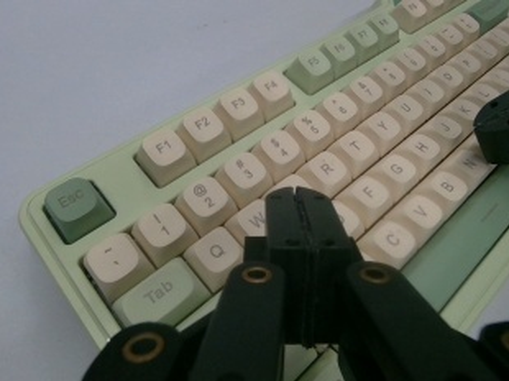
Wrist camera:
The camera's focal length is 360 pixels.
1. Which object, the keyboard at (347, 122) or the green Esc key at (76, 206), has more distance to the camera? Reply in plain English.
the keyboard
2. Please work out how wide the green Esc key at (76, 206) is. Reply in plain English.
Looks like 1.8 centimetres.
